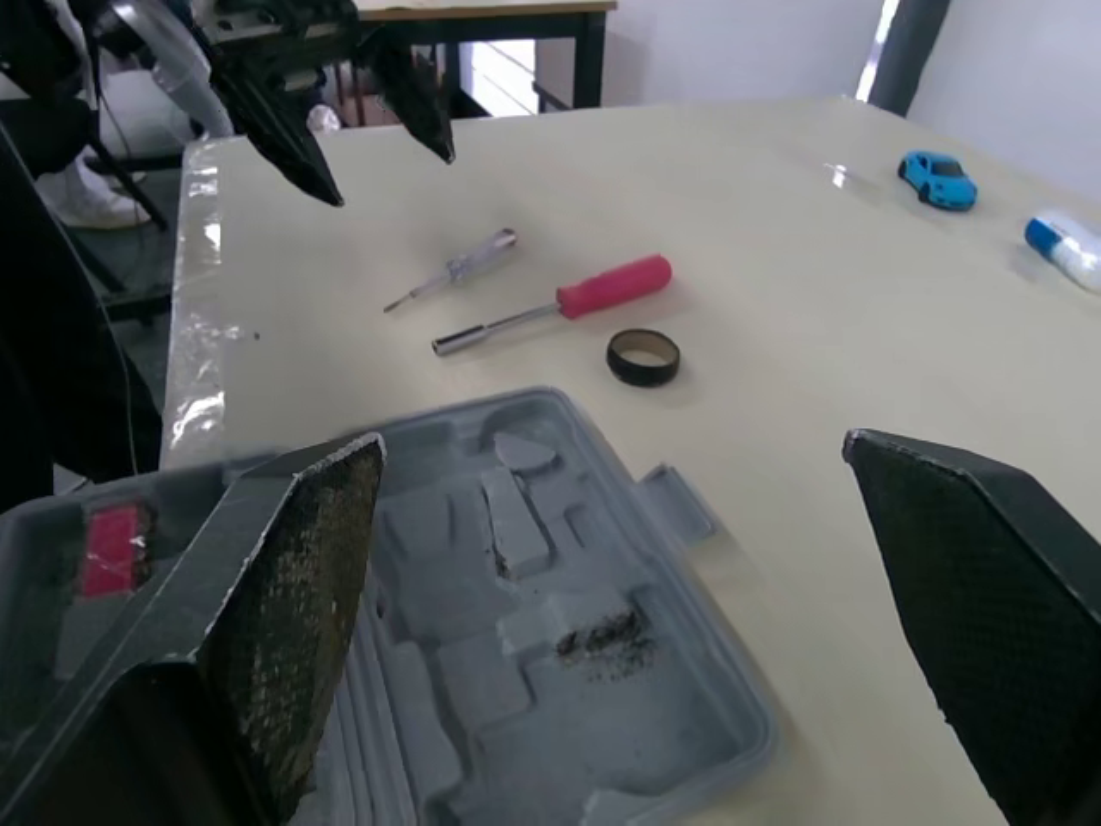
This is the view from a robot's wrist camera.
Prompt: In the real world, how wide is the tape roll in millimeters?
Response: about 44 millimeters

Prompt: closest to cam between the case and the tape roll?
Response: the case

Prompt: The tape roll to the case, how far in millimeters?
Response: about 202 millimeters

